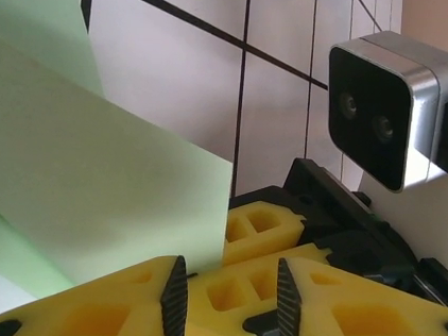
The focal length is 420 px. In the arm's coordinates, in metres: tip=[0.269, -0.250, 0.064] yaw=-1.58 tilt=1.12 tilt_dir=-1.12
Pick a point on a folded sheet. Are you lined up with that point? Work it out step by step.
Folded sheet: at (48, 131)
Where the gripper would land if lowered straight down: (93, 243)
Gap right in the image: about -0.014 m
Gap up in the image: about 0.032 m
Image right, in the arm's axes = (cos(yaw), sin(yaw)) = (cos(-1.58), sin(-1.58)) = (-0.009, -1.000)
Image up, in the arm's axes = (-sin(yaw), cos(yaw)) = (1.000, -0.009)
Move = gap right * image right + gap up * image up = -0.014 * (-0.009, -1.000) + 0.032 * (1.000, -0.009) = (0.032, 0.014) m
New position = tip + move = (0.269, -0.250) + (0.032, 0.014) = (0.301, -0.236) m
Distance to move = sqrt(0.032^2 + 0.014^2) = 0.035 m
Lined up (within 0.02 m)? 0.035 >= 0.02, so no
